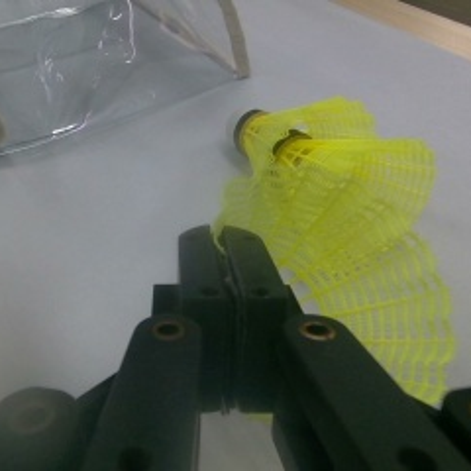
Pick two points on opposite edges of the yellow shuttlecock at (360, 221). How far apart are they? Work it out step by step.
Real span: about 13.2 cm
Edges: (240, 120), (449, 296)
Span in pixels = sqrt((449 - 240)^2 + (296 - 120)^2) = 273 px
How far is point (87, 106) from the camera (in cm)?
29.4
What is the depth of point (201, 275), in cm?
8.8
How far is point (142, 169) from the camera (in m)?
0.249
